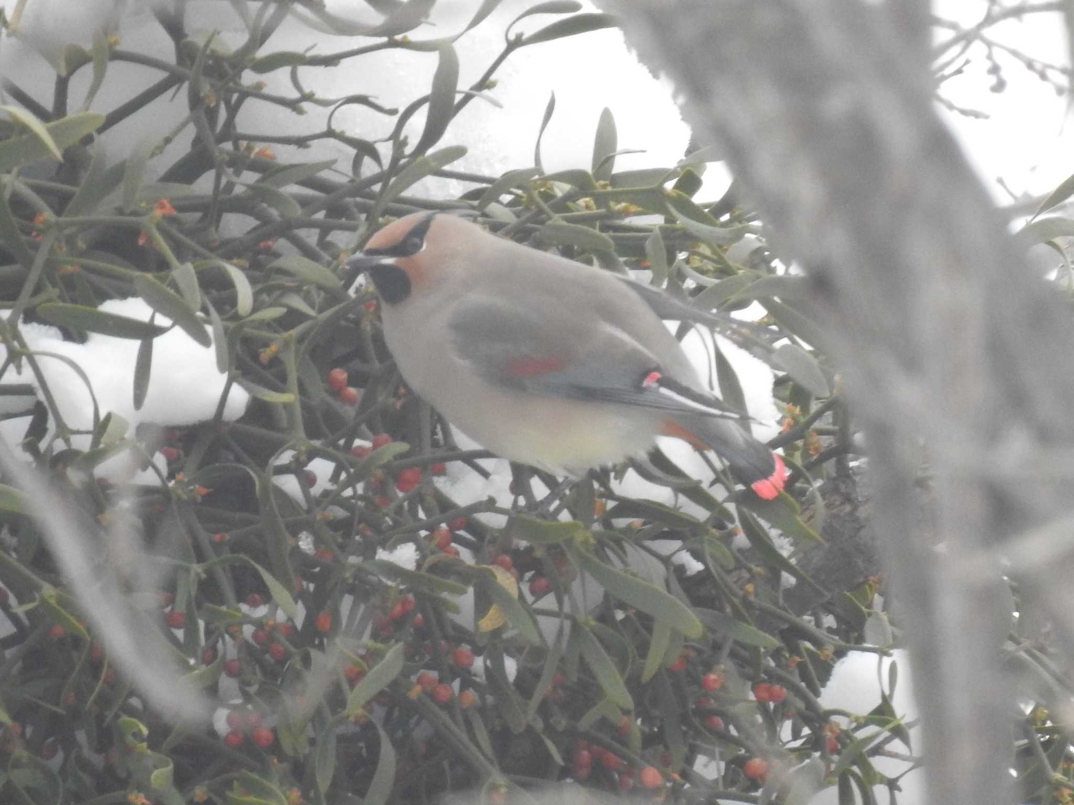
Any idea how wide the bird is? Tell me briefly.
Around 75 millimeters, I'd say.
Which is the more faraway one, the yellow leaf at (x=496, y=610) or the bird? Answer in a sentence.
I think the bird.
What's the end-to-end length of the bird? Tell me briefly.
Approximately 173 millimeters.
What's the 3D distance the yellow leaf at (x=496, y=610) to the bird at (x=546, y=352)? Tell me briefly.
Straight line: 145 millimeters.
